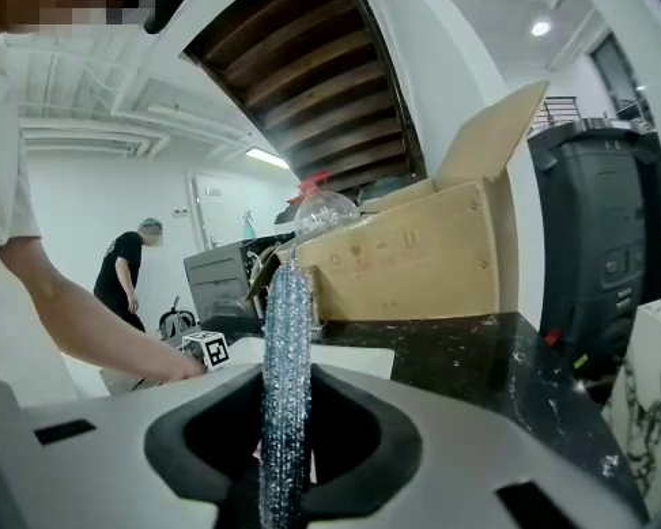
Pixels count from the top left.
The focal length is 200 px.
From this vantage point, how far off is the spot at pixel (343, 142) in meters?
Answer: 1.91
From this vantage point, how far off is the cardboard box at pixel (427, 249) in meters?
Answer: 0.43
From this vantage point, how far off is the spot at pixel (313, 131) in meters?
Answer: 1.77
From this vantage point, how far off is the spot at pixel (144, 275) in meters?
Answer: 1.64
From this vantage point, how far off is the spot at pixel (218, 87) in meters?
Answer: 1.25
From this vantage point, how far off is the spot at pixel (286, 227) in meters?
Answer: 1.57
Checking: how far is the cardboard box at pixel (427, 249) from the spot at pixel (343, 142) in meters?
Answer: 1.91
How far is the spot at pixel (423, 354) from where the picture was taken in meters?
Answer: 0.36
